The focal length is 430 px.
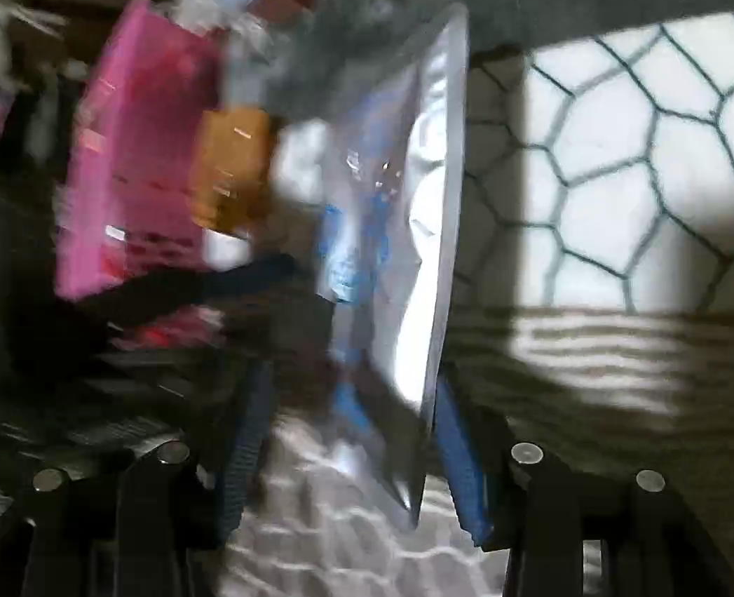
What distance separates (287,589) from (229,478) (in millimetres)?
229

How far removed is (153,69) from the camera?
0.865ft

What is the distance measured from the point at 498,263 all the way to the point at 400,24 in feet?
0.43

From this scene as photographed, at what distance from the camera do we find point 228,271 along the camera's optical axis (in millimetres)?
207

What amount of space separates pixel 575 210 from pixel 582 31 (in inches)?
2.66

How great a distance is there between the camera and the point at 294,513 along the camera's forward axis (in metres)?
0.23

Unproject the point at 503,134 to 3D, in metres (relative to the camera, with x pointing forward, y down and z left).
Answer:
(0.149, -0.061, -0.052)

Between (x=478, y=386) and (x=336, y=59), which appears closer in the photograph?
(x=478, y=386)

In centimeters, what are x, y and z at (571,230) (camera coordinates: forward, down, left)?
(13.1, -2.1, -6.8)

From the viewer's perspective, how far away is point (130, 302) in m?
0.18

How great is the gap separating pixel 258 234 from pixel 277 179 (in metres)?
0.04

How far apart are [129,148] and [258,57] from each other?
4.74 inches

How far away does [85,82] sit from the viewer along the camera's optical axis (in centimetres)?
85.3

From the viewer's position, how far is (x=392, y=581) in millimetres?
180

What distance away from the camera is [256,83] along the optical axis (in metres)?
0.28

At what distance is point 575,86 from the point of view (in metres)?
0.13

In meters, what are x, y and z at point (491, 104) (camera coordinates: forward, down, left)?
(0.152, -0.074, -0.050)

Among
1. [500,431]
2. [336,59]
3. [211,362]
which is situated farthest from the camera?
[336,59]

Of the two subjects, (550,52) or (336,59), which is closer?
(550,52)

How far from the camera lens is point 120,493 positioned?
6.4 cm

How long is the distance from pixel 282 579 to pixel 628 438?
0.772 feet

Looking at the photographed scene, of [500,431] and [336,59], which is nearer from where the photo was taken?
[500,431]

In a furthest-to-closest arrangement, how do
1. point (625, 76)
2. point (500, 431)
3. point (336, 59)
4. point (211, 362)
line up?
point (336, 59) > point (211, 362) > point (625, 76) > point (500, 431)
